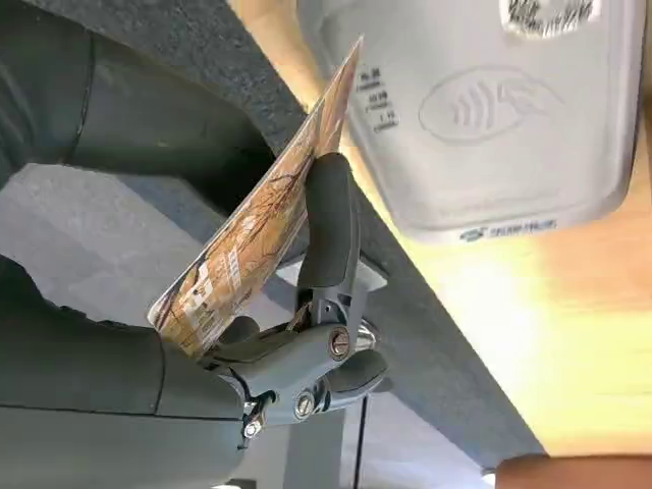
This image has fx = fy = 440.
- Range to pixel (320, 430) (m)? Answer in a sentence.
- I'd say 1.247 m.
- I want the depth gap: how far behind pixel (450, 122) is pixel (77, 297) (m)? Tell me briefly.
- By about 1.982 m.
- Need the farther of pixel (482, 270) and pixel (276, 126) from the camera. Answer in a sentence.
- Pixel (276, 126) is further away.
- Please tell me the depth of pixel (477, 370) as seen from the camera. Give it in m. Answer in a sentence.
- Its depth is about 2.144 m.
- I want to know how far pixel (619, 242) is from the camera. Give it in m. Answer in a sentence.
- Its depth is about 0.223 m.
